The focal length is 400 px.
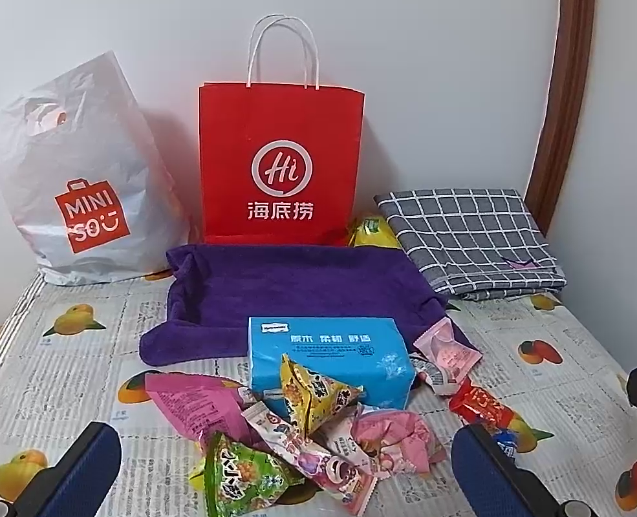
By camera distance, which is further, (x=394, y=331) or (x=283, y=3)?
(x=283, y=3)

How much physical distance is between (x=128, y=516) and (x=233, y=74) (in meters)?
0.595

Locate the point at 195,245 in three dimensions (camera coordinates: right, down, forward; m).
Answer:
(-0.181, -0.022, 0.572)

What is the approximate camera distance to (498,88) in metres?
0.680

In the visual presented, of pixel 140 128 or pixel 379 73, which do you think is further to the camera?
pixel 379 73

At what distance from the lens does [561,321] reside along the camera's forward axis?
568mm

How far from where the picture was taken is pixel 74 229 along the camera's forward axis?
476mm

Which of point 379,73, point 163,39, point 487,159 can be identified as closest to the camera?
point 163,39

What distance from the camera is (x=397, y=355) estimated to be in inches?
14.45

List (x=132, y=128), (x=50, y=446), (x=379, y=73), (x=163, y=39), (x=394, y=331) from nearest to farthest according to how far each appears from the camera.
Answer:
(x=50, y=446)
(x=394, y=331)
(x=132, y=128)
(x=163, y=39)
(x=379, y=73)

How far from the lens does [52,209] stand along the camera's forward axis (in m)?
0.459

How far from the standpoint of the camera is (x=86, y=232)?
0.481m

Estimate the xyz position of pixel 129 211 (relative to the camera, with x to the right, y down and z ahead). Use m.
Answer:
(-0.250, -0.069, 0.489)

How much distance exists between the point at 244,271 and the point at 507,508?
53.5cm

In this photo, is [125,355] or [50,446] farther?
[125,355]

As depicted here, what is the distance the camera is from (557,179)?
29.60 inches

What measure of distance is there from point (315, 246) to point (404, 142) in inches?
10.55

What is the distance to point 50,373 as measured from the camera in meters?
0.357

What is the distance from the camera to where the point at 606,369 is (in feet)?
1.485

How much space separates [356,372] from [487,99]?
0.616m

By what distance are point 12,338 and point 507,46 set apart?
0.955 meters

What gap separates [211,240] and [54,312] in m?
0.255

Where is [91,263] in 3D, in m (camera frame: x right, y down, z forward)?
(-0.320, -0.001, 0.500)
